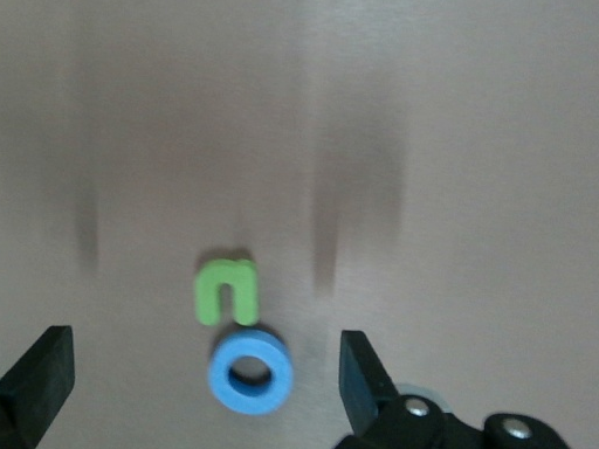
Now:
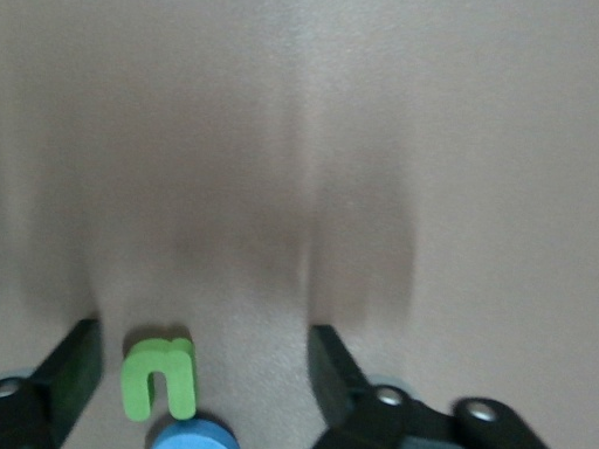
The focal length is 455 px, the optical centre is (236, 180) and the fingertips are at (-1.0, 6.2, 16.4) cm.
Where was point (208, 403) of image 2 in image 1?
[266, 315]
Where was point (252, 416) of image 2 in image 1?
[302, 330]
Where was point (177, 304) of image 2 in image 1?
[242, 231]
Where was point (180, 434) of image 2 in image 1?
[242, 338]
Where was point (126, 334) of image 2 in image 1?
[198, 255]
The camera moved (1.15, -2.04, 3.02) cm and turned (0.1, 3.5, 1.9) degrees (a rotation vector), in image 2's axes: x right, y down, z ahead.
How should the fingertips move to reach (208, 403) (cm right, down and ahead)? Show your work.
In image 1: (266, 315)
Lens distortion: small
Without the rotation = (266, 315) rotated by (-0.1, -3.5, -1.9) degrees = (243, 315)
Parallax in y = 315 - 403 = -88 px
Pixels from centre = 315 - 180 = 135 px
Depth = (focal length × move down - pixels from centre × move ahead) / parallax = (455 × (-2.04) - 135 × 3.02) / (-88) = (-928.2 - 407.7) / (-88) = -1335.9 / (-88) = 15.2 cm
Right of the camera = (x - centre x) × depth / focal length = (208 - 236) × 15.2 / 455 = -0.9 cm
Down from the camera = (y - centre y) × depth / focal length = (403 - 180) × 15.2 / 455 = 7.4 cm
Offset = (right, down, depth) - fingertips = (-0.9, 7.4, 15.2) - (-1.0, 6.2, 16.4) = (0.1, 1.2, -1.2) cm
If I closed now, would that point be between the fingertips? maybe
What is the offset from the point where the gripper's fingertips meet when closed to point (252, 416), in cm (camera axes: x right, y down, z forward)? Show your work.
In image 1: (302, 330)
Lens distortion: small
Without the rotation = (302, 330) rotated by (-0.1, -3.5, -1.9) degrees = (279, 328)
Parallax in y = 328 - 416 = -88 px
Pixels from centre = 328 - 180 = 148 px
Depth = (focal length × move down - pixels from centre × move ahead) / parallax = (455 × (-2.04) - 148 × 3.02) / (-88) = (-928.2 - 446.96) / (-88) = -1375.16 / (-88) = 15.6 cm
Right of the camera = (x - centre x) × depth / focal length = (252 - 236) × 15.6 / 455 = 0.5 cm
Down from the camera = (y - centre y) × depth / focal length = (416 - 180) × 15.6 / 455 = 8.1 cm
Offset = (right, down, depth) - fingertips = (0.5, 8.1, 15.6) - (-1.0, 6.2, 16.4) = (1.5, 1.9, -0.8) cm
If I closed now, would that point be between the fingertips? no
